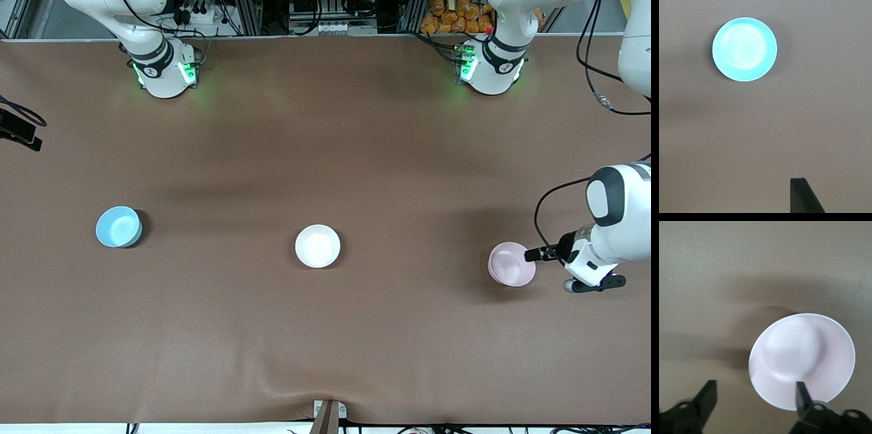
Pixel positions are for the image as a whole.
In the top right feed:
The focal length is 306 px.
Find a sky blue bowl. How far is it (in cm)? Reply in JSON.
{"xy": [744, 50], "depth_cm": 60.0}
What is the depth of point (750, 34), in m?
0.59
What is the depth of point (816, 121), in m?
0.64
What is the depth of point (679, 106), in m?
0.64
